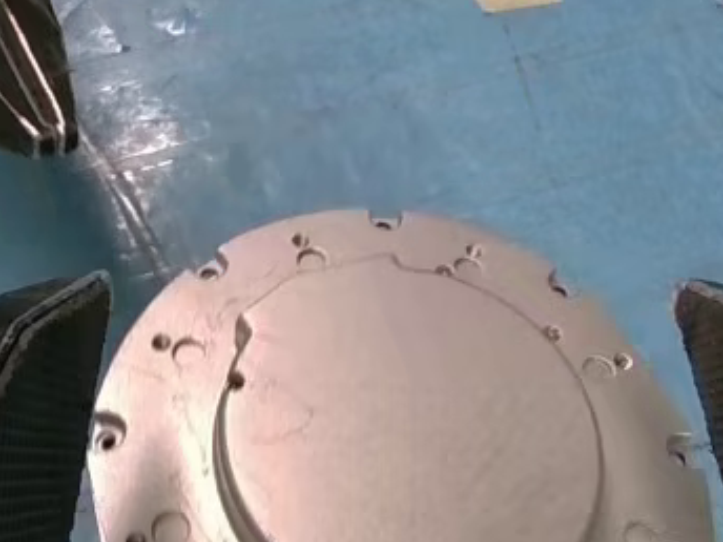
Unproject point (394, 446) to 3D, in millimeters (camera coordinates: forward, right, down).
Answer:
(99, 4, 20)

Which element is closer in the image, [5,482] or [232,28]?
[5,482]

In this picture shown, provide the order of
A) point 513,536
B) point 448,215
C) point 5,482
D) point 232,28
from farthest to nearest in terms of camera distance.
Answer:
1. point 232,28
2. point 448,215
3. point 513,536
4. point 5,482

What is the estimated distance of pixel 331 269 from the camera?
11.1 cm

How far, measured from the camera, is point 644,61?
229 mm

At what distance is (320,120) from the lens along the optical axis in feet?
0.714

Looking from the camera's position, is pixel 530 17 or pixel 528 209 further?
pixel 530 17

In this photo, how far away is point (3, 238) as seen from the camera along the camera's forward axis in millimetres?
194

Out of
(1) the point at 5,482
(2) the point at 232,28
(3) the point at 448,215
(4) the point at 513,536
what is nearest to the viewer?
(1) the point at 5,482

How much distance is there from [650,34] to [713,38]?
0.056 ft

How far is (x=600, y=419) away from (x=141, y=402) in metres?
0.059

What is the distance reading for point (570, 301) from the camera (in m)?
0.124

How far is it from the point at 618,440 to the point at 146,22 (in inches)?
7.42

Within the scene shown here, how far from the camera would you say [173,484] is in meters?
0.101

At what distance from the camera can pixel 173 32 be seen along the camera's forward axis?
23.6 cm

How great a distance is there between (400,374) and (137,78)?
0.156 meters

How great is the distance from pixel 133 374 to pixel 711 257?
0.139m

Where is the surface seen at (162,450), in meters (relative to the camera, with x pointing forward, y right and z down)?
(0.104, -0.025, 0.022)

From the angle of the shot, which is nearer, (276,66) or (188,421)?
(188,421)

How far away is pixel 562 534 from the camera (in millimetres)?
95

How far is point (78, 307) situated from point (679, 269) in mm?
147

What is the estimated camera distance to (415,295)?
10.8 centimetres

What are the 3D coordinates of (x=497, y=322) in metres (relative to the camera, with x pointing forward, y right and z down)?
(0.108, 0.017, 0.006)
